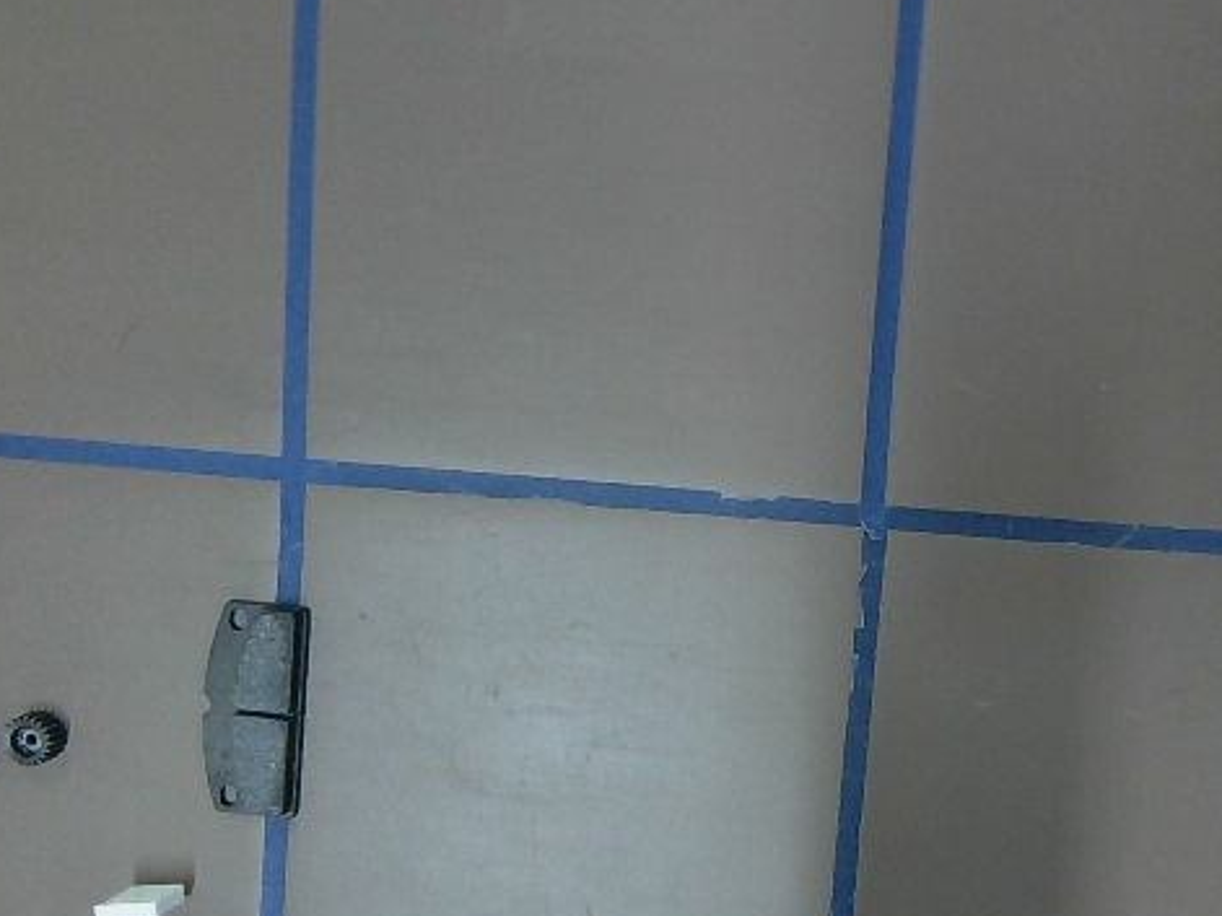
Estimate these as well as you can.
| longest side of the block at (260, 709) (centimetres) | 8.8 |
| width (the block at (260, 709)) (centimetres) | 4.2 |
